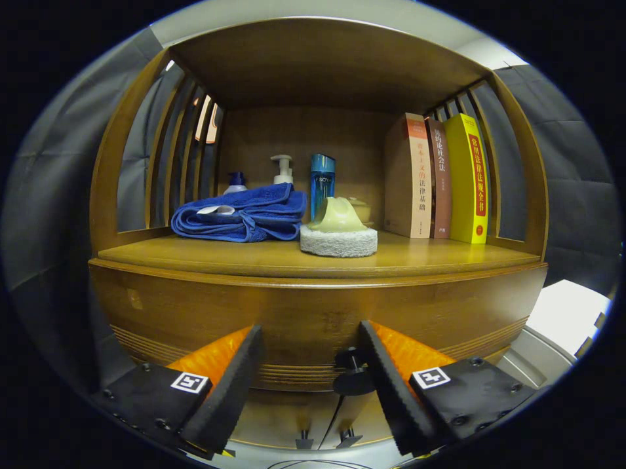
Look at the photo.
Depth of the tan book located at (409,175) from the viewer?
approximately 35.9 centimeters
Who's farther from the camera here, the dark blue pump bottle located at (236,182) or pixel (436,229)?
the dark blue pump bottle located at (236,182)
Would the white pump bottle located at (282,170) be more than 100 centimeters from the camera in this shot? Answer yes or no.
no
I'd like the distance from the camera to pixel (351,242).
approximately 19.3 centimeters
